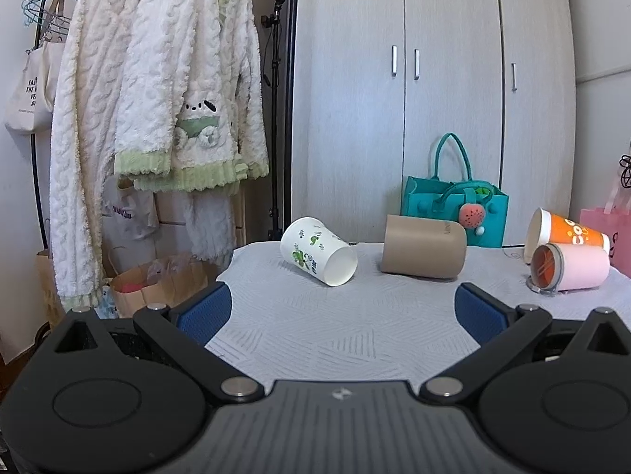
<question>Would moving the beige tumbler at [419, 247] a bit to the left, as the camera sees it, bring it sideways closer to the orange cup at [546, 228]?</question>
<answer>no</answer>
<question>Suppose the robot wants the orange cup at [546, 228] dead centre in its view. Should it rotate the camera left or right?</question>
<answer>right</answer>
